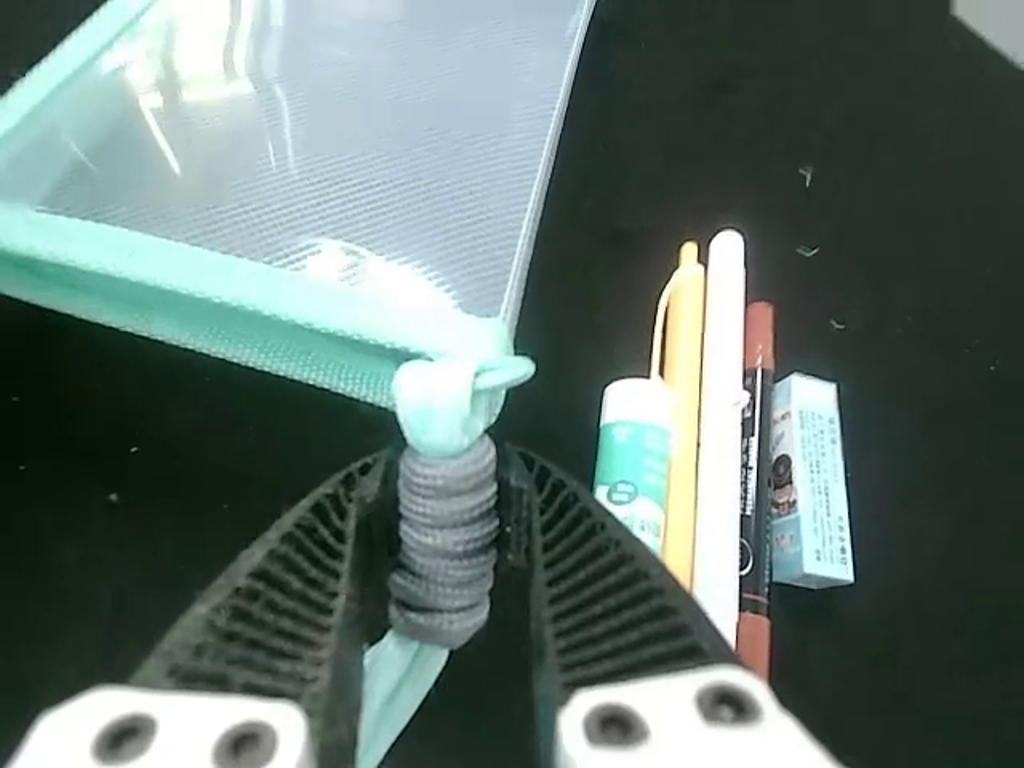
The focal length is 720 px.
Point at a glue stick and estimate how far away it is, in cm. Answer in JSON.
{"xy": [637, 456], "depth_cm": 19.1}
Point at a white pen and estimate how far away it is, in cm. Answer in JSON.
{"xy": [722, 416], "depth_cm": 21.5}
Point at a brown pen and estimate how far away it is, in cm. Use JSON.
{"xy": [759, 466], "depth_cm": 21.3}
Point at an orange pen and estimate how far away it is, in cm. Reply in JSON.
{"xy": [684, 400], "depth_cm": 21.6}
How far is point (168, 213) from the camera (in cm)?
20.1
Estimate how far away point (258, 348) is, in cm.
16.9
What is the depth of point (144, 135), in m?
0.210
